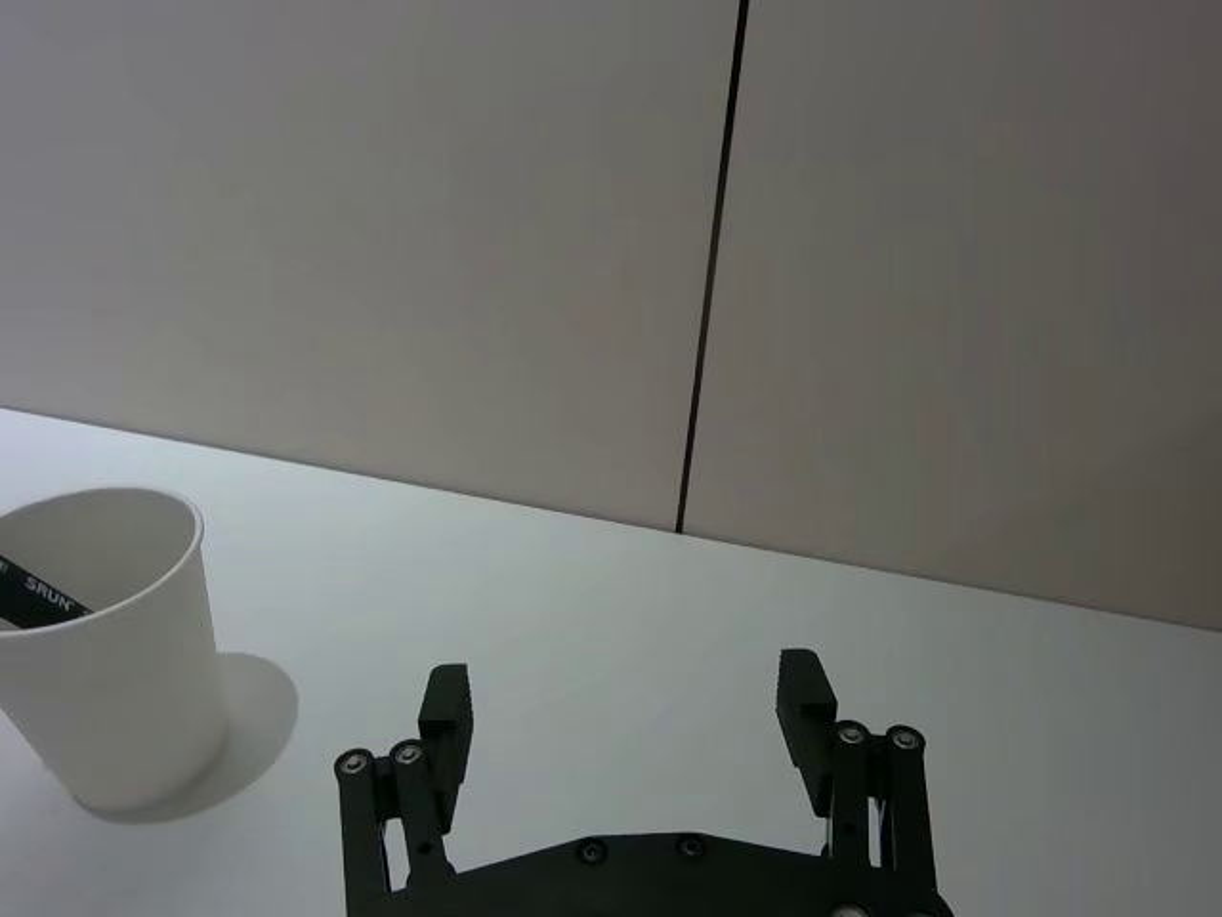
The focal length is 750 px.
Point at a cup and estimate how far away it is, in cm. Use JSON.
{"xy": [111, 692], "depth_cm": 29.3}
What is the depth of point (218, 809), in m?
0.341
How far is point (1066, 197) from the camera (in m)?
0.396
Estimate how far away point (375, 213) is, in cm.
48.6
